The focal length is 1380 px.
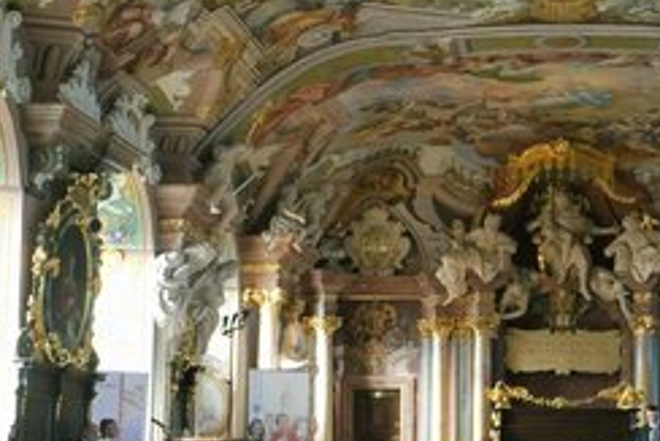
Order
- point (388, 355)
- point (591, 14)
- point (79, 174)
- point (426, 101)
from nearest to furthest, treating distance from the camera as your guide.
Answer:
point (79, 174)
point (591, 14)
point (426, 101)
point (388, 355)

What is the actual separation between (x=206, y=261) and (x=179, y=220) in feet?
2.02

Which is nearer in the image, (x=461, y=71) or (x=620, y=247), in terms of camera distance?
(x=461, y=71)

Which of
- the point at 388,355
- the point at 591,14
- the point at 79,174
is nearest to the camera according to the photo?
the point at 79,174

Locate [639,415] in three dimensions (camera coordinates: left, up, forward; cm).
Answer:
(-527, -331, 2309)

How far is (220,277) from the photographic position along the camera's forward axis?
1751 centimetres

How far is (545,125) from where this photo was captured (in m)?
22.4

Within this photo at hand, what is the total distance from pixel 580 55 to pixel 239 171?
15.5ft

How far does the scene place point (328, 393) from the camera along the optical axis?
78.6 ft

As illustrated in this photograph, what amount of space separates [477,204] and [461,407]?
3.66m

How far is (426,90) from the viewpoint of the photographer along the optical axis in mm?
20148

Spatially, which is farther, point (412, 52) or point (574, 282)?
point (574, 282)

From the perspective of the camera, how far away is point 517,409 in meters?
24.1

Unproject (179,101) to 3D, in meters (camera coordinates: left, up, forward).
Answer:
(1.71, 1.36, 16.55)

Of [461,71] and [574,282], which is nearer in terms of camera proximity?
[461,71]

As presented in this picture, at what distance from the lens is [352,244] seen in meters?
24.8

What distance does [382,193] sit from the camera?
24622 millimetres

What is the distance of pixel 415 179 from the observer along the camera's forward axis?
964 inches

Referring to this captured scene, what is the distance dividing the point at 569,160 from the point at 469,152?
5.67 ft

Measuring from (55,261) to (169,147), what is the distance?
3.55 metres

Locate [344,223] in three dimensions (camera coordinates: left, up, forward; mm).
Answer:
(-274, -52, 24765)

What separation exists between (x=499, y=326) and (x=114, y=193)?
966 centimetres

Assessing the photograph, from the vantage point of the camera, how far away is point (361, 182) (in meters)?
24.5
